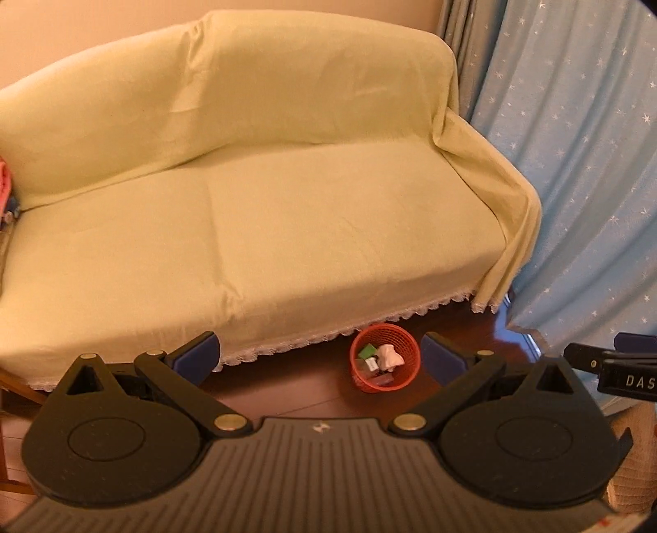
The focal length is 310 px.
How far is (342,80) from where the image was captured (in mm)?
839

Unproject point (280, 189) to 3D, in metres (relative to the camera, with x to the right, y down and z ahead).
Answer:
(-0.125, -0.202, 0.869)

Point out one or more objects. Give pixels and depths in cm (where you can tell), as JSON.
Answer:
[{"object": "sofa", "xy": [288, 213], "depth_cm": 81.6}, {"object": "round orange mesh basket", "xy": [405, 349]}]

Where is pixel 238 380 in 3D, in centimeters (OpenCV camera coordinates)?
(-27.6, 39.5, 92.0)

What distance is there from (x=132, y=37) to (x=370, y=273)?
99.2 cm

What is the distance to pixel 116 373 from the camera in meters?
0.076

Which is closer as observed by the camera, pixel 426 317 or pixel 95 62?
pixel 95 62

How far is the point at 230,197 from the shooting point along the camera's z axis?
0.842 metres

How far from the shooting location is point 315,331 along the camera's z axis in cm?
85.9

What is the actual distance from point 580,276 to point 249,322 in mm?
1018

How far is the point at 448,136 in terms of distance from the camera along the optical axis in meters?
1.059

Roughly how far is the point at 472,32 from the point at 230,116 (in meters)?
0.945

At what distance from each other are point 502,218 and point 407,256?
428mm

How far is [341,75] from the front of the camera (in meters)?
0.827

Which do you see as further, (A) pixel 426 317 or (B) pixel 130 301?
(A) pixel 426 317

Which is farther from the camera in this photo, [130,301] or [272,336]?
[272,336]

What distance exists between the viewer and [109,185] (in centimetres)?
82.0

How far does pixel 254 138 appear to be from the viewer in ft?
2.990
